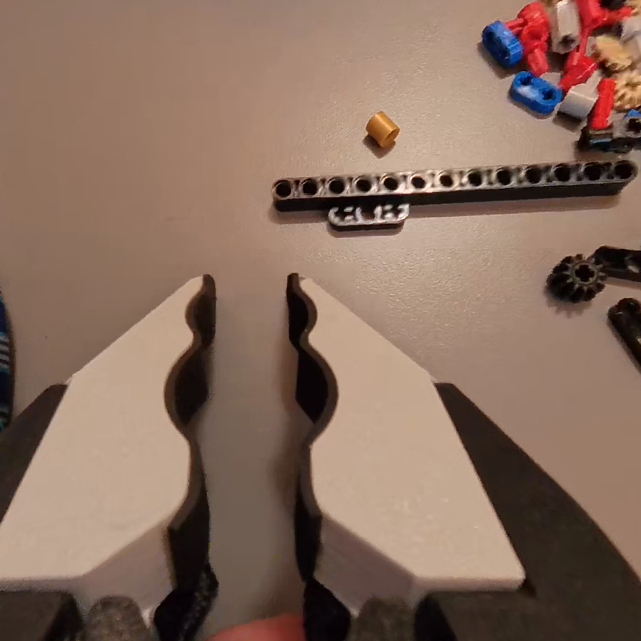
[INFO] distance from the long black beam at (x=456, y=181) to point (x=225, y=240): 2.8 in
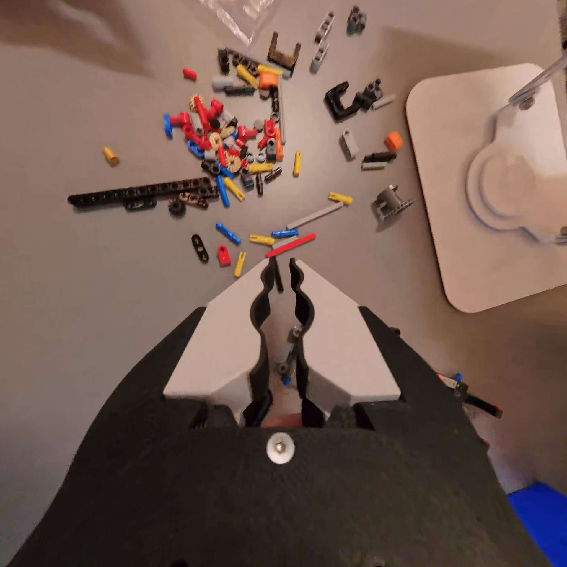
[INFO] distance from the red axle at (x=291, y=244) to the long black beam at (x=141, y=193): 4.9 in
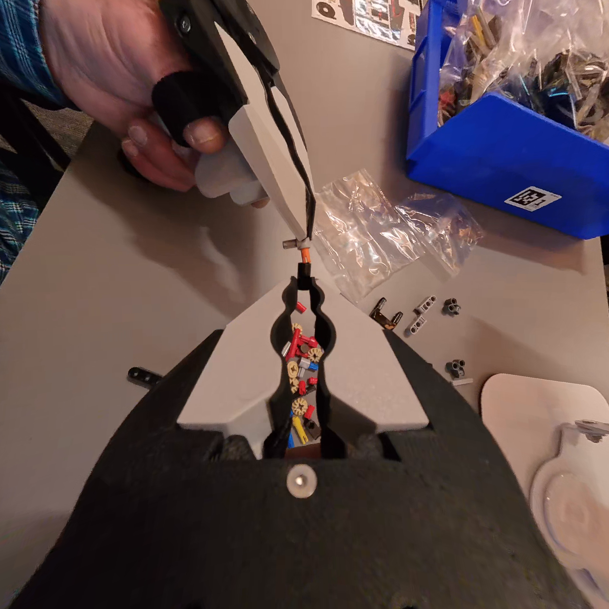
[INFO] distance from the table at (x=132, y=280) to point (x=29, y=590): 7.3 in
